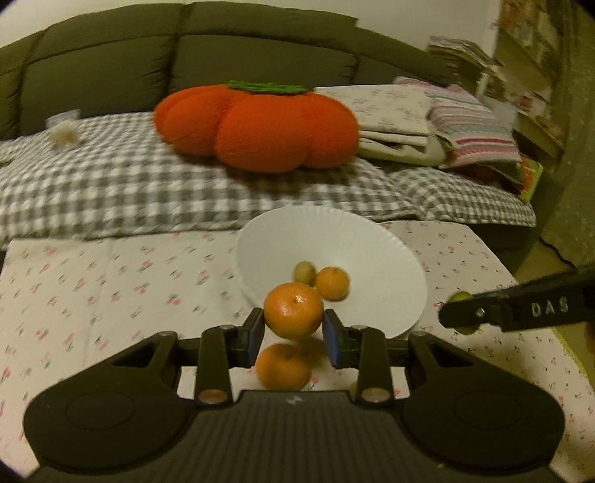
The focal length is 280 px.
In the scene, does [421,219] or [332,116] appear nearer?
[332,116]

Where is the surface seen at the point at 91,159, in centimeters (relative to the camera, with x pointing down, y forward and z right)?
(-14.2, 33.4, -31.9)

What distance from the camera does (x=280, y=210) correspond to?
35.2 centimetres

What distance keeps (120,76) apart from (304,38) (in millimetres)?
588

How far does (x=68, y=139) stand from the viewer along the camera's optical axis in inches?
14.98

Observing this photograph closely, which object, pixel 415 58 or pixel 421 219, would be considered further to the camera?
pixel 415 58

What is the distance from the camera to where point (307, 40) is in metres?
0.709

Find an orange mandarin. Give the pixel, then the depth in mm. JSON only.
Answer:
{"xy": [294, 310], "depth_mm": 143}

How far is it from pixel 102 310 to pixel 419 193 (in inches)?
22.85

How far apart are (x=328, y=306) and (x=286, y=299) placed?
0.150 metres

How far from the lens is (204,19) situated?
62.3 centimetres

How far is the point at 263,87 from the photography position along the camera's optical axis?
0.423m

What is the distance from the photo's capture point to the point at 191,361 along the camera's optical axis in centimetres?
9.4

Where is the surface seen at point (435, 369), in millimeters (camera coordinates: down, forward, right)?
(34, 67, 41)

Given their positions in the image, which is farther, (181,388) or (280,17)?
(280,17)

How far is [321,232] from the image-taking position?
0.361 metres

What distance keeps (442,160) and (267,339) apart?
2.004 feet

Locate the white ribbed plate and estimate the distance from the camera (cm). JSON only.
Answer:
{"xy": [391, 267], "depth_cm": 32.4}

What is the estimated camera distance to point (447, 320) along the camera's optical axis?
165 millimetres
